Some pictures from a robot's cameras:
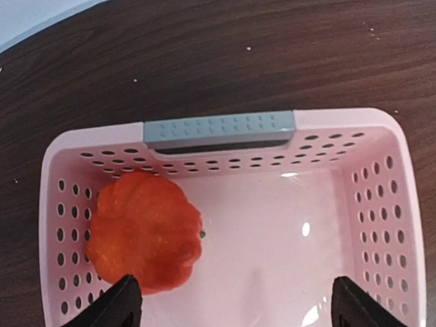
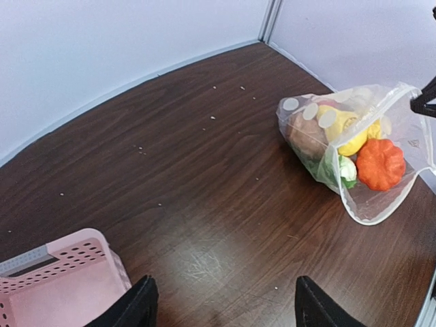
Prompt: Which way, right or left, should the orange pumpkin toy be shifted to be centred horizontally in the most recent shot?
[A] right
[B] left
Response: B

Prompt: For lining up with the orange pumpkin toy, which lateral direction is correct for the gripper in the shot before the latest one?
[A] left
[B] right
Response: A

